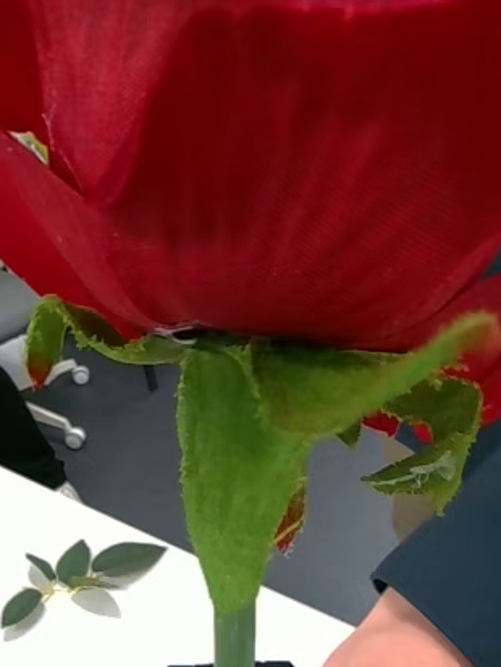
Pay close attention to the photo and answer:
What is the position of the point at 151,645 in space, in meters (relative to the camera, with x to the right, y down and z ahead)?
(-0.083, 0.260, 0.512)

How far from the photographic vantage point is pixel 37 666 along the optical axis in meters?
0.502

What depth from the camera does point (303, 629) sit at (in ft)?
1.682

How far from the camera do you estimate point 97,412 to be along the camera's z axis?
6.805ft

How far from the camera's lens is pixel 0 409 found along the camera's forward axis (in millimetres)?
1387

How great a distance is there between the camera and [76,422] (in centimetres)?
203.8

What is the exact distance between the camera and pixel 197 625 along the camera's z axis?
20.63 inches

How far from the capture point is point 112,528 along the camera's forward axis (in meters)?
0.634

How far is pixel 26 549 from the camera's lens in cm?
62.0

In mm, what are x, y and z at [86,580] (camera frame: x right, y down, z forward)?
(-152, 230, 570)

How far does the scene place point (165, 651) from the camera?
505mm

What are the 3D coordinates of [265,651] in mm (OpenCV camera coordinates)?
(13, 256, 498)
